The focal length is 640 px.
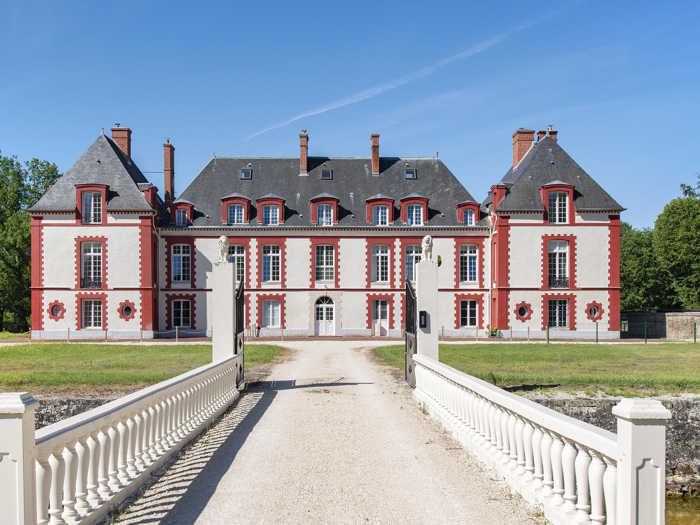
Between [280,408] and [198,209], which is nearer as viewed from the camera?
[280,408]

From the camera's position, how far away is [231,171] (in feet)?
134

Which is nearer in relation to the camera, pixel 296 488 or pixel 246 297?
pixel 296 488

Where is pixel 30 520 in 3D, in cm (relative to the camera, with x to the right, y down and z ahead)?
(-202, 162, 379)

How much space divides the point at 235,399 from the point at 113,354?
1095 cm

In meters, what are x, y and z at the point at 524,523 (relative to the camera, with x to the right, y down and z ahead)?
(1.41, 2.13, 5.22)

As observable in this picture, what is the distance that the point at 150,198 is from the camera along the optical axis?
3695 cm

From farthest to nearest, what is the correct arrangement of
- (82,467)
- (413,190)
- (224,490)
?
(413,190) → (224,490) → (82,467)

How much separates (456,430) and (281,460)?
266 cm

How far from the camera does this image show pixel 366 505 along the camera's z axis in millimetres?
5645

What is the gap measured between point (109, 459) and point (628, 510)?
165 inches

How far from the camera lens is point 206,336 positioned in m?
35.7

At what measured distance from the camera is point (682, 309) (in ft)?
178

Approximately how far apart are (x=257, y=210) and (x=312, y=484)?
110 feet

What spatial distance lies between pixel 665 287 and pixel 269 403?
186 feet

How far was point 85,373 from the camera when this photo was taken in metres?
14.4

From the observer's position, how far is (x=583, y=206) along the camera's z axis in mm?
37134

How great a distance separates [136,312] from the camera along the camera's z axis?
35.0 metres

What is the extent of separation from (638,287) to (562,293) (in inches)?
1033

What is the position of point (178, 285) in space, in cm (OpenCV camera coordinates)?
(-1024, 137, 3755)

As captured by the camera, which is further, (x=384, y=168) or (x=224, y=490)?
(x=384, y=168)

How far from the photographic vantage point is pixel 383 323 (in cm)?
3884

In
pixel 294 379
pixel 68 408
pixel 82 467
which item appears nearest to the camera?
pixel 82 467
